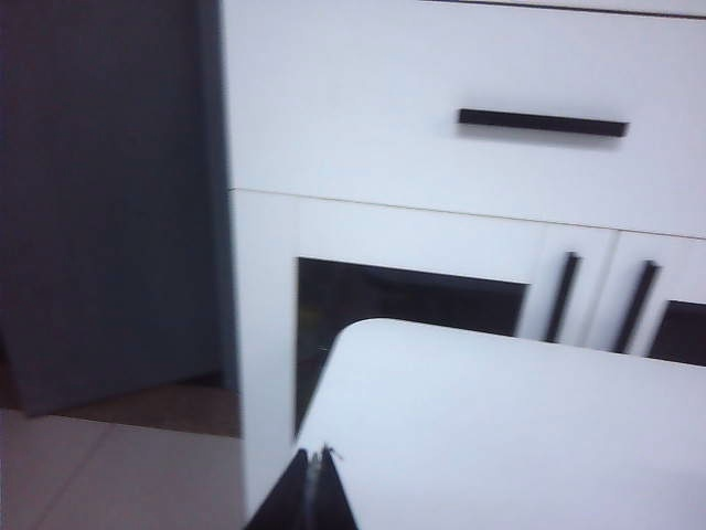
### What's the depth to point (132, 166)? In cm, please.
108.2 cm

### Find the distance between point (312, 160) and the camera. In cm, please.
50.8 cm

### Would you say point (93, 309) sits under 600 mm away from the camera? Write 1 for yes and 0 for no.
0

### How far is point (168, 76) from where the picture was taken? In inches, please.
39.4 in

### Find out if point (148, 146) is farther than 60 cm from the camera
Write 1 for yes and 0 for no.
1

